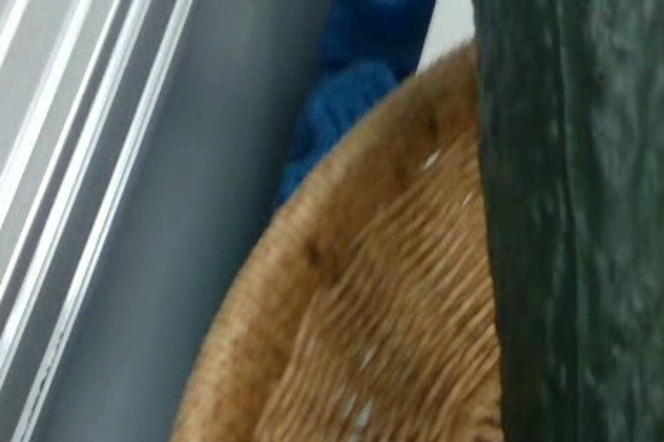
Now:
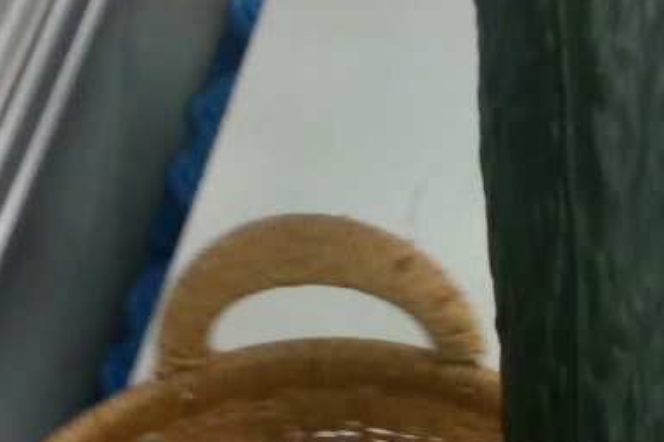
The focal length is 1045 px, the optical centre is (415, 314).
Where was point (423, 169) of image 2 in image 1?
out of view
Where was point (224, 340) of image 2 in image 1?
hidden
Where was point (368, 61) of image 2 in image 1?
out of view
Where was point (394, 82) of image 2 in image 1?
out of view
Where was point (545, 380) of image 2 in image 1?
moved
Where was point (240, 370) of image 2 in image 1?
out of view
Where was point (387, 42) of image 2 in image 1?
out of view
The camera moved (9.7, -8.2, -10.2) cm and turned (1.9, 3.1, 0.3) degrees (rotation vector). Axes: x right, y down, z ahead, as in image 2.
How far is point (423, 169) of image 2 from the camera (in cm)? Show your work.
Same point in image 1: out of view, so can't triangulate
Depth ~ 51.9 cm
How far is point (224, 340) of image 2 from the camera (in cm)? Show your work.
Same point in image 1: hidden, so can't triangulate
Depth ~ 46.9 cm
